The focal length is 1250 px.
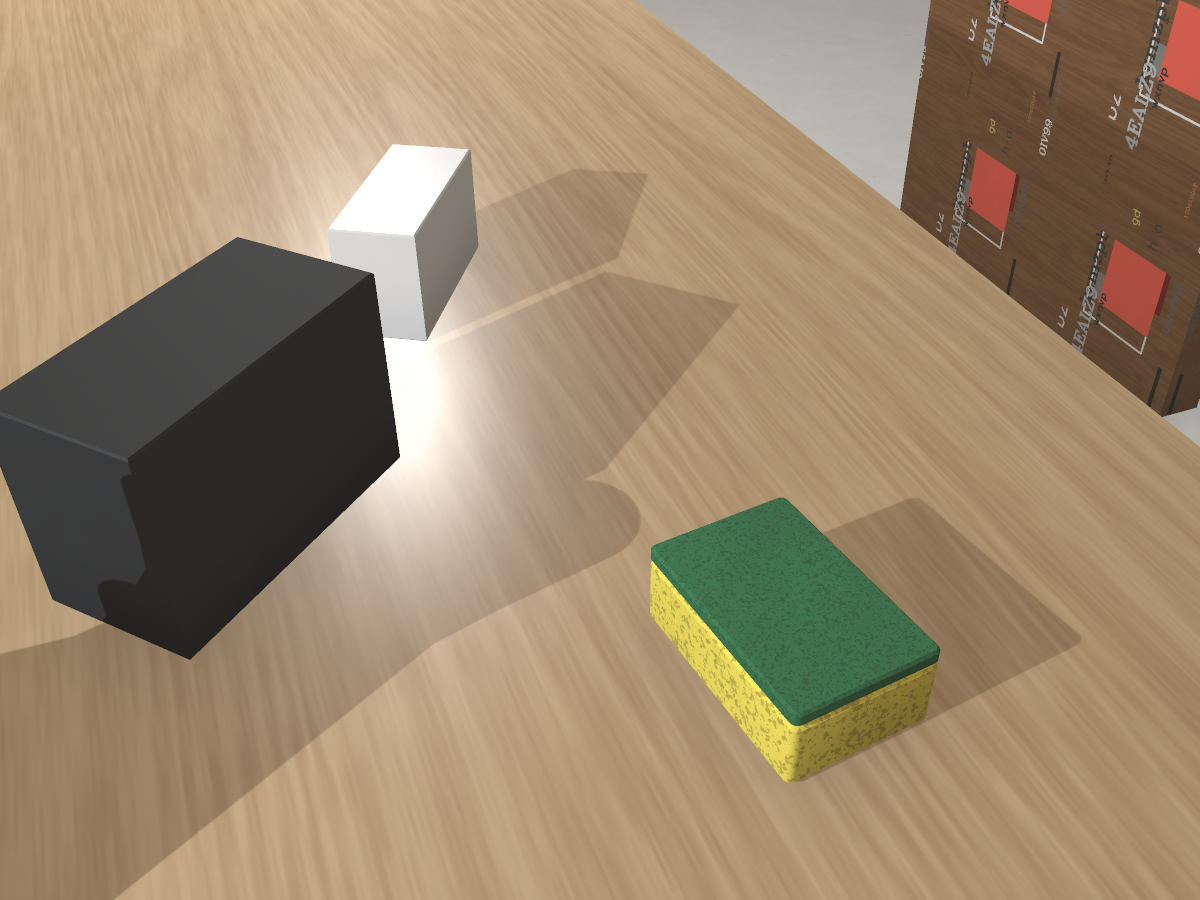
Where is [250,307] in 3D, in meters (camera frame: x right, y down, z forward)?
(-0.128, -0.052, 0.457)

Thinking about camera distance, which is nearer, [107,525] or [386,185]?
[107,525]

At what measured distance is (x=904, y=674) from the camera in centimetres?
39.1

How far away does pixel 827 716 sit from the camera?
1.257 ft

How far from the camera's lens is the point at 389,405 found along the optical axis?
0.512 metres

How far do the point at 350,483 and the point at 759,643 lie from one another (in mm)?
190

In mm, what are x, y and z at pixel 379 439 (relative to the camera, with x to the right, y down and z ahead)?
(-91, -4, 512)

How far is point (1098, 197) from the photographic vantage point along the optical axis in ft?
5.732

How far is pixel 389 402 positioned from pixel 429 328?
0.334 ft

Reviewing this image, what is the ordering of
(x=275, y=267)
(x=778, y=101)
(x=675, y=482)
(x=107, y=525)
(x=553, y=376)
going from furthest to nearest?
(x=778, y=101), (x=553, y=376), (x=675, y=482), (x=275, y=267), (x=107, y=525)

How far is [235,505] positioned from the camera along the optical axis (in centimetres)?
43.9

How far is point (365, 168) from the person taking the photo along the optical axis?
2.490 feet

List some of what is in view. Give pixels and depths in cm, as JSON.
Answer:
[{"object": "sponge", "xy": [791, 637], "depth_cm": 39.9}]

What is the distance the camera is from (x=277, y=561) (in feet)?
1.547

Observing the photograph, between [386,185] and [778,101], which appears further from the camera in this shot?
[778,101]

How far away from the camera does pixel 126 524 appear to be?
408 mm

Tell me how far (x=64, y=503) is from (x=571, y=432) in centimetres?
21.1

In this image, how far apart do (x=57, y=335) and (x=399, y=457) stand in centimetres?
20.8
